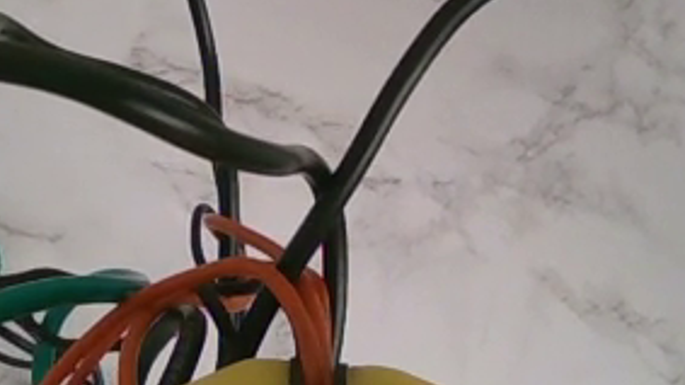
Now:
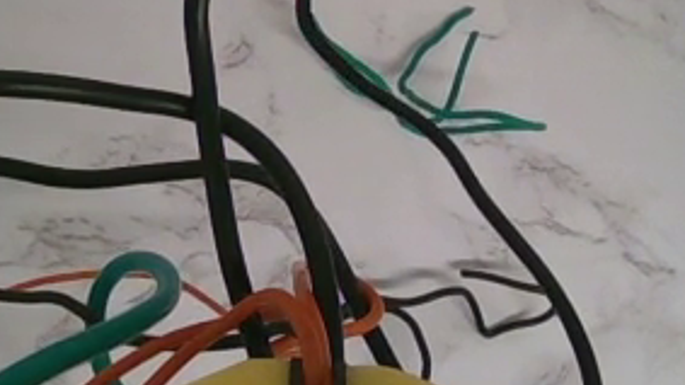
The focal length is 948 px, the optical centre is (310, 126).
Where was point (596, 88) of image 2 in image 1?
[297, 8]
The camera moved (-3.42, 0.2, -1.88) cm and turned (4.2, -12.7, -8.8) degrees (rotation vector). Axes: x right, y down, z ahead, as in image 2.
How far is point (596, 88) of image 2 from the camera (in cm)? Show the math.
Same point in image 1: (297, 8)
Lens distortion: small
Corrected for the turn = (297, 8) rotated by (-4.2, 12.7, 8.8) degrees = (522, 92)
Parallax in x = 522 - 596 = -74 px
Pixels from centre = 522 - 310 = 212 px
Depth = (focal length * move right - pixels from centre * move ahead) / parallax = (948 * (-3.42) - 212 * (-1.88)) / (-74) = (-3242.16 - (-398.56)) / (-74) = -2843.6 / (-74) = 38.4 cm
